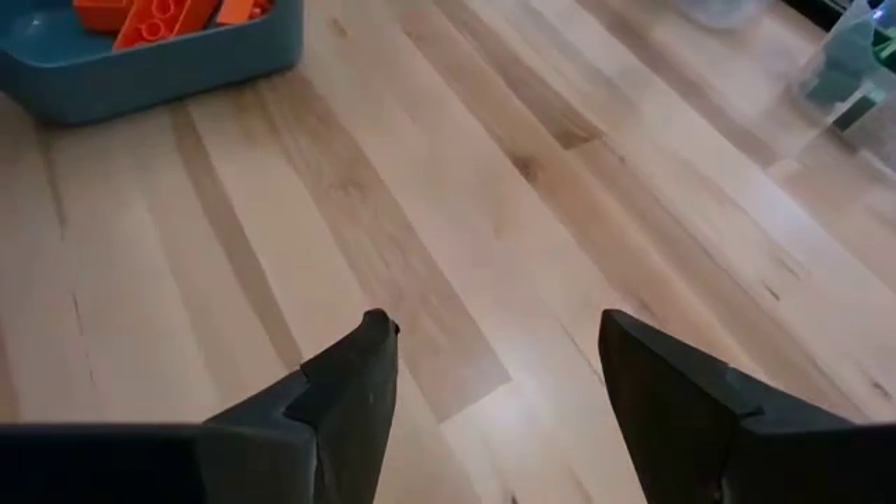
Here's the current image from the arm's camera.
To turn away from the teal bin at x=79, y=83, should the wrist camera pan right or left?

right

Seen through the back of a slide of this image, which side holds the red plastic block at x=163, y=20, left or right?

right

